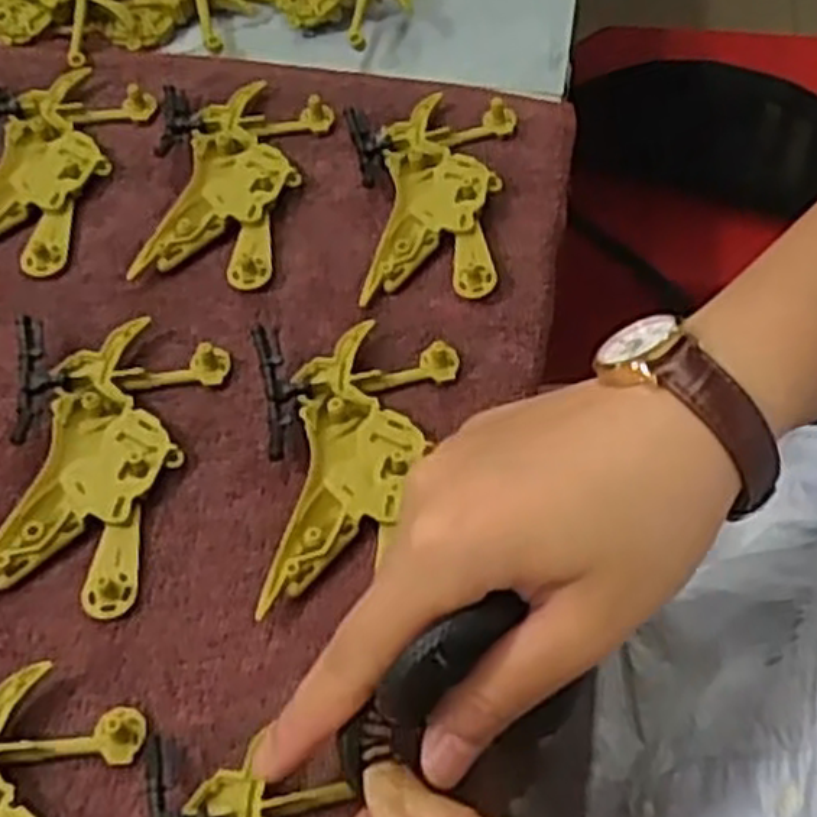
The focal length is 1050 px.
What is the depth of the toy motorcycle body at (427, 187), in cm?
41.4
